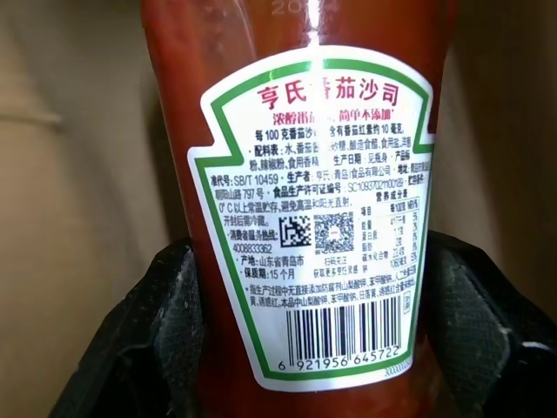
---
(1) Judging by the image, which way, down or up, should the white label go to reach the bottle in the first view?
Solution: up
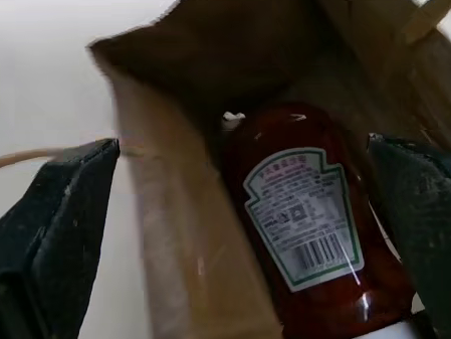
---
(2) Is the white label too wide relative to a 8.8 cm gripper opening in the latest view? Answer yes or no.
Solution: no
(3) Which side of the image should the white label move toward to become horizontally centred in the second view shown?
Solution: left
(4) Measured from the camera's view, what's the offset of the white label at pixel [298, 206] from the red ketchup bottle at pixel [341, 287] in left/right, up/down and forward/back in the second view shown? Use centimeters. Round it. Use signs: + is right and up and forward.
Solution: (-1, +3, +2)
